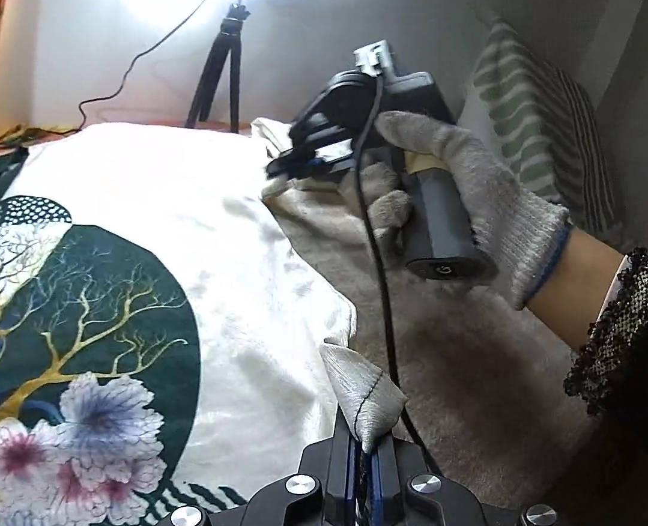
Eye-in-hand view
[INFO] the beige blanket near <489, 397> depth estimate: 9.0 in.
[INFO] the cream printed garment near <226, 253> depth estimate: 10.9 in.
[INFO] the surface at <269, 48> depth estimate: 21.9 in.
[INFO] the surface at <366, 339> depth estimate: 9.7 in.
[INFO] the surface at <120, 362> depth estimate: 6.6 in.
